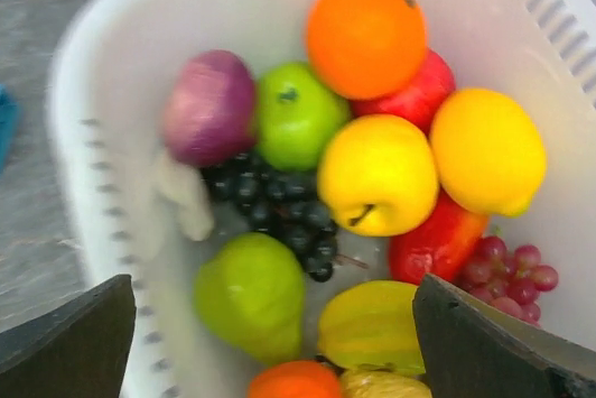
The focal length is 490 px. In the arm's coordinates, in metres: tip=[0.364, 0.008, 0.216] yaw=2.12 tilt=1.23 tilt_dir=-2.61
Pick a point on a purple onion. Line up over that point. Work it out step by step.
Purple onion: at (210, 107)
Where the gripper would land: (261, 341)
Gap right in the picture ~ -0.032 m
Gap up in the picture ~ 0.122 m
Picture right, in the arm's axes = (cos(yaw), sin(yaw)) = (cos(2.12), sin(2.12)) = (-0.522, 0.853)
Picture up, in the arm's axes = (-sin(yaw), cos(yaw)) = (-0.853, -0.522)
Move = gap right * picture right + gap up * picture up = -0.032 * (-0.522, 0.853) + 0.122 * (-0.853, -0.522) = (-0.087, -0.091) m
Target = tip + move = (0.364, 0.008) + (-0.087, -0.091) = (0.277, -0.083) m
Length of the move = sqrt((-0.087)**2 + (-0.091)**2) = 0.126 m
Already lined up (within 0.02 m)? 0.126 >= 0.02, so no
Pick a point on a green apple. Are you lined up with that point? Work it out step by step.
Green apple: at (303, 112)
Where the gripper would land: (261, 341)
Gap right in the picture ~ 0.025 m
Gap up in the picture ~ 0.144 m
Picture right, in the arm's axes = (cos(yaw), sin(yaw)) = (cos(2.12), sin(2.12)) = (-0.522, 0.853)
Picture up, in the arm's axes = (-sin(yaw), cos(yaw)) = (-0.853, -0.522)
Move = gap right * picture right + gap up * picture up = 0.025 * (-0.522, 0.853) + 0.144 * (-0.853, -0.522) = (-0.136, -0.054) m
Target = tip + move = (0.364, 0.008) + (-0.136, -0.054) = (0.228, -0.046) m
Length of the move = sqrt((-0.136)**2 + (-0.054)**2) = 0.146 m
Lined up (within 0.02 m)? 0.146 >= 0.02, so no
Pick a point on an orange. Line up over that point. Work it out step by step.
Orange: at (365, 36)
Where the gripper would land: (261, 341)
Gap right in the picture ~ 0.057 m
Gap up in the picture ~ 0.167 m
Picture right, in the arm's axes = (cos(yaw), sin(yaw)) = (cos(2.12), sin(2.12)) = (-0.522, 0.853)
Picture up, in the arm's axes = (-sin(yaw), cos(yaw)) = (-0.853, -0.522)
Move = gap right * picture right + gap up * picture up = 0.057 * (-0.522, 0.853) + 0.167 * (-0.853, -0.522) = (-0.172, -0.039) m
Target = tip + move = (0.364, 0.008) + (-0.172, -0.039) = (0.192, -0.031) m
Length of the move = sqrt((-0.172)**2 + (-0.039)**2) = 0.176 m
Already lined up (within 0.02 m)? 0.176 >= 0.02, so no
